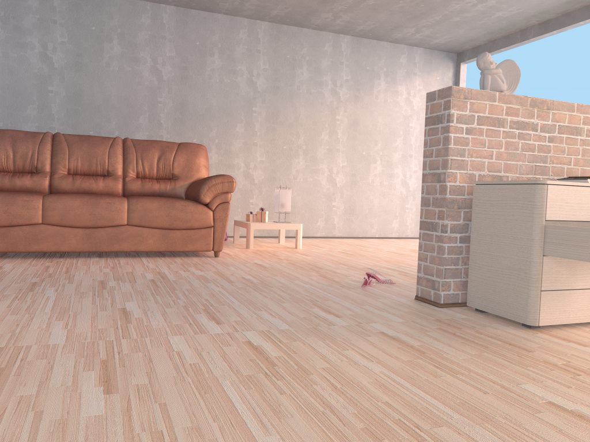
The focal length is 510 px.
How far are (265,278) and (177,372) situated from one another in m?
1.68

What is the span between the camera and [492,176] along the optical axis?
8.28 feet

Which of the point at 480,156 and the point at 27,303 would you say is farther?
the point at 480,156

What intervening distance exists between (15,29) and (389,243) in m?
4.44

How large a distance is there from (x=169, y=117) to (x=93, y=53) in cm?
96

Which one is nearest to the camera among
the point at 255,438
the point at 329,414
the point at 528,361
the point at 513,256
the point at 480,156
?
the point at 255,438

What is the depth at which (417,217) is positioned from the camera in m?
6.71

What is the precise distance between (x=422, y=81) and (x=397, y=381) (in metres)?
5.81

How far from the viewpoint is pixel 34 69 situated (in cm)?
499

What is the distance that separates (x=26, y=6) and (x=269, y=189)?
9.96ft

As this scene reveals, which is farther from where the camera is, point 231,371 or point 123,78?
point 123,78

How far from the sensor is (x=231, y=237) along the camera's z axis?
228 inches

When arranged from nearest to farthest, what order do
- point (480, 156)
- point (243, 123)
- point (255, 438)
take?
point (255, 438), point (480, 156), point (243, 123)

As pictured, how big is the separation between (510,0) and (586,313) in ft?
12.6

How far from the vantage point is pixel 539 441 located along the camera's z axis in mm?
1108

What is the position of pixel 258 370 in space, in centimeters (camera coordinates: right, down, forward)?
(-11, 44, 148)

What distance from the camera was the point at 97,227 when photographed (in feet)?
12.0

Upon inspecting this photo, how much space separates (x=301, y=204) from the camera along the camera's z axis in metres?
6.11

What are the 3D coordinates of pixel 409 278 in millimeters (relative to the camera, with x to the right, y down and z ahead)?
(745, 375, 3313)

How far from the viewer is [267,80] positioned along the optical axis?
5853 mm

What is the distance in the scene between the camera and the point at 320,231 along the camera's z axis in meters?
6.22

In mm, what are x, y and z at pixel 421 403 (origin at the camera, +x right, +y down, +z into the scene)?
(319, 462, 1289)

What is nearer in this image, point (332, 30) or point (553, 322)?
point (553, 322)
